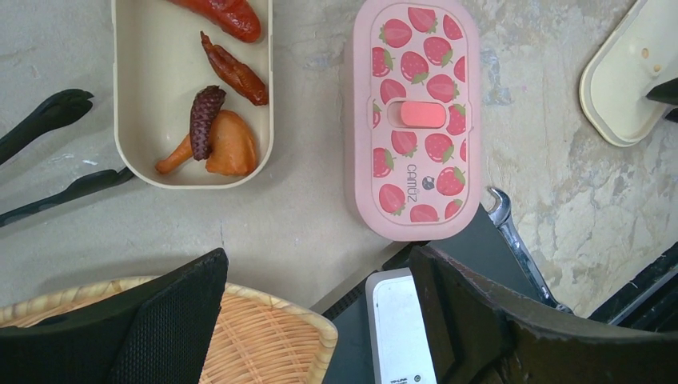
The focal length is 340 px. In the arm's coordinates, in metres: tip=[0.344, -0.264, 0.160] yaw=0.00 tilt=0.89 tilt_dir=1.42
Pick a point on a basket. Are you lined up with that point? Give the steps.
Basket: at (257, 345)
Spot straight below the gripper: (302, 228)
Offset right in the image ≈ -0.035 m
Offset up in the image ≈ -0.086 m
Image right, in the arm's axes = (cos(yaw), sin(yaw)) = (cos(0.00), sin(0.00)) = (1.000, 0.000)
Image up, in the arm's axes = (-sin(yaw), cos(yaw)) = (0.000, 1.000)
Move = offset right * image right + offset up * image up = -0.035 * (1.000, 0.000) + (-0.086) * (0.000, 1.000) = (-0.035, -0.086) m
New position = tip + move = (0.344, -0.264) + (-0.035, -0.086) = (0.309, -0.350) m
Distance to move = sqrt((-0.035)^2 + (-0.086)^2) = 0.093 m
Lined up (within 0.02 m)? 0.093 >= 0.02, so no
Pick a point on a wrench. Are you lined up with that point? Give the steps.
Wrench: at (515, 241)
Spot straight below the gripper: (302, 228)
Offset right in the image ≈ 0.204 m
Offset up in the image ≈ -0.013 m
Image right, in the arm's axes = (cos(yaw), sin(yaw)) = (cos(0.00), sin(0.00)) = (1.000, 0.000)
Image up, in the arm's axes = (-sin(yaw), cos(yaw)) = (0.000, 1.000)
Move = offset right * image right + offset up * image up = 0.204 * (1.000, 0.000) + (-0.013) * (0.000, 1.000) = (0.204, -0.013) m
New position = tip + move = (0.344, -0.264) + (0.204, -0.013) = (0.548, -0.277) m
Distance to move = sqrt(0.204^2 + (-0.013)^2) = 0.204 m
Lined up (within 0.02 m)? 0.204 >= 0.02, so no
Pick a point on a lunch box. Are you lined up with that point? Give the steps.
Lunch box: at (153, 80)
Spot straight below the gripper: (302, 228)
Offset right in the image ≈ -0.117 m
Offset up in the image ≈ 0.116 m
Image right, in the arm's axes = (cos(yaw), sin(yaw)) = (cos(0.00), sin(0.00)) = (1.000, 0.000)
Image up, in the arm's axes = (-sin(yaw), cos(yaw)) = (0.000, 1.000)
Move = offset right * image right + offset up * image up = -0.117 * (1.000, 0.000) + 0.116 * (0.000, 1.000) = (-0.117, 0.116) m
New position = tip + move = (0.344, -0.264) + (-0.117, 0.116) = (0.227, -0.148) m
Distance to move = sqrt((-0.117)^2 + 0.116^2) = 0.165 m
Lined up (within 0.02 m)? 0.165 >= 0.02, so no
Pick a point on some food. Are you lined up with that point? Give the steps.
Food: at (233, 147)
Spot straight below the gripper: (302, 228)
Offset right in the image ≈ -0.053 m
Offset up in the image ≈ 0.062 m
Image right, in the arm's axes = (cos(yaw), sin(yaw)) = (cos(0.00), sin(0.00)) = (1.000, 0.000)
Image up, in the arm's axes = (-sin(yaw), cos(yaw)) = (0.000, 1.000)
Move = offset right * image right + offset up * image up = -0.053 * (1.000, 0.000) + 0.062 * (0.000, 1.000) = (-0.053, 0.062) m
New position = tip + move = (0.344, -0.264) + (-0.053, 0.062) = (0.291, -0.202) m
Distance to move = sqrt((-0.053)^2 + 0.062^2) = 0.082 m
Lined up (within 0.02 m)? 0.082 >= 0.02, so no
